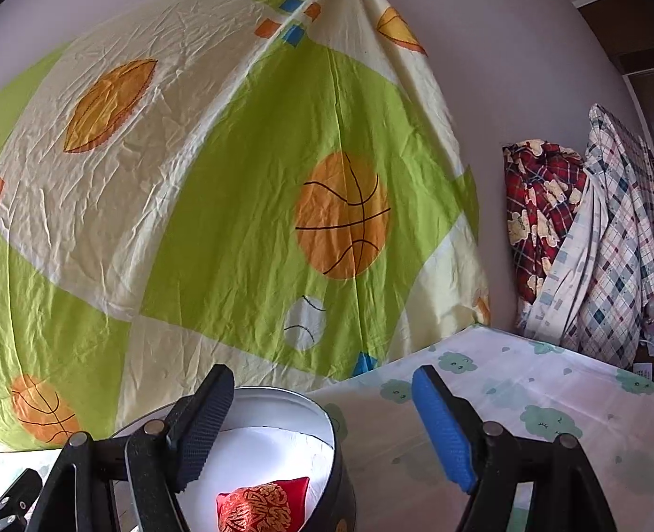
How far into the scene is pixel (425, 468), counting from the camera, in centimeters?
19.1 cm
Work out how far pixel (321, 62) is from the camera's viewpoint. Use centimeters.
35.3 cm
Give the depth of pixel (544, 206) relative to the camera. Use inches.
16.4 in
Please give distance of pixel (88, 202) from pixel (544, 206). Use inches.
28.1 in
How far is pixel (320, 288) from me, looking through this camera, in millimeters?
371 mm
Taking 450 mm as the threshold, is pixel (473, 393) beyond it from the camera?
no
